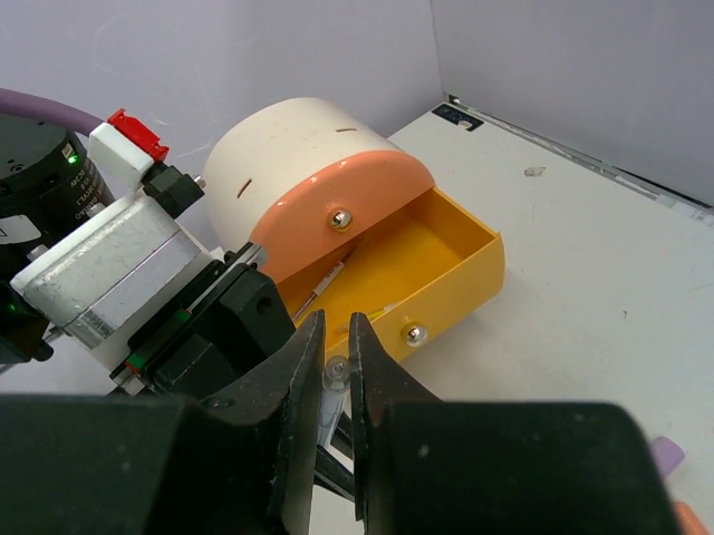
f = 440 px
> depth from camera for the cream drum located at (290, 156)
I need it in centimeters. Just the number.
40
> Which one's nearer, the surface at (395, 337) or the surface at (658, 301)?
surface at (395, 337)
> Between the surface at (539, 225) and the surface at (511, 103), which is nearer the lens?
surface at (539, 225)
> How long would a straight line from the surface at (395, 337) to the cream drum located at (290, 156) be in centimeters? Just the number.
19
